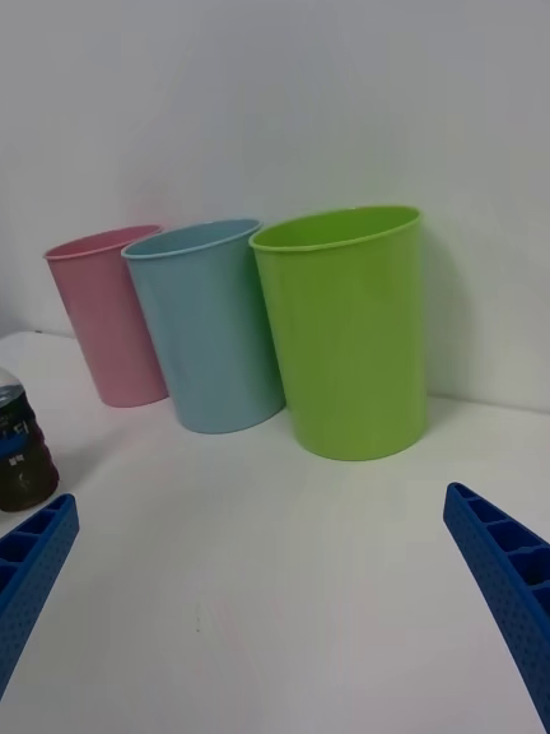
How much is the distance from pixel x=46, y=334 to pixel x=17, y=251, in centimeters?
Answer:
17.9
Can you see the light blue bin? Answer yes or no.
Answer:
Yes
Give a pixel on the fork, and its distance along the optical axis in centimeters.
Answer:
Not in this picture
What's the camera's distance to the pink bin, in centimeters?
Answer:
63.4
